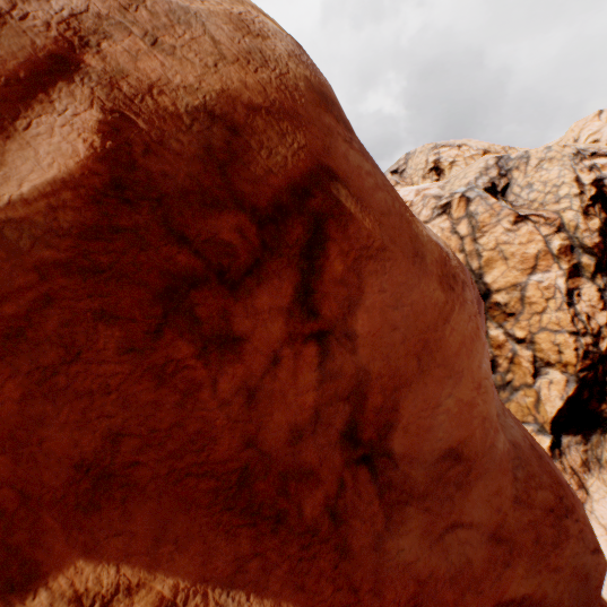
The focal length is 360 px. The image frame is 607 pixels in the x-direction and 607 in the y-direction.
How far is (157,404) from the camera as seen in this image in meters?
2.91

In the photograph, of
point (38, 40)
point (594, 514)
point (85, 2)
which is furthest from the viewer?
point (594, 514)

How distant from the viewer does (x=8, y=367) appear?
2506 millimetres

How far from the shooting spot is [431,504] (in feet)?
13.9

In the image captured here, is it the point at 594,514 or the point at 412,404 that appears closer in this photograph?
the point at 412,404

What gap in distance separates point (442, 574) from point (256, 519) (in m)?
2.43

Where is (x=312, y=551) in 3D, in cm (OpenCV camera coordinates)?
(8, 228, 333)

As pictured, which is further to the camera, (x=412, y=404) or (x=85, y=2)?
(x=412, y=404)

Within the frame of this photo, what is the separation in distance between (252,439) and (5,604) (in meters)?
1.95

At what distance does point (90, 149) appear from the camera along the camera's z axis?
2629 mm

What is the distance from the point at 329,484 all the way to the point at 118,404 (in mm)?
2096

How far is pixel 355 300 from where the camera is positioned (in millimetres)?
3637

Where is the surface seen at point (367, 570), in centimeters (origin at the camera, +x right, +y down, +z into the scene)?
(63, 262, 355)

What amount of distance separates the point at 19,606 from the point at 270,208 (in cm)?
342

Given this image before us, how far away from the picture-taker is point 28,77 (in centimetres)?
260

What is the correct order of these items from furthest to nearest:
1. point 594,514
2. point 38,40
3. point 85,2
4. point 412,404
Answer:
point 594,514 → point 412,404 → point 85,2 → point 38,40

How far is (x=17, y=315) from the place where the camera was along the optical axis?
2.50 m

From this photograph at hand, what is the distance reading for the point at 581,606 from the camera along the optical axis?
5618 mm

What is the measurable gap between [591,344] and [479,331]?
1923cm

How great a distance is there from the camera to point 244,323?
10.2 feet

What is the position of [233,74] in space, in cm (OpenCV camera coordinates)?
(-61, -199, 312)

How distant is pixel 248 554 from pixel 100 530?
1.21 meters

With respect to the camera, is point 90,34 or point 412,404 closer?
point 90,34
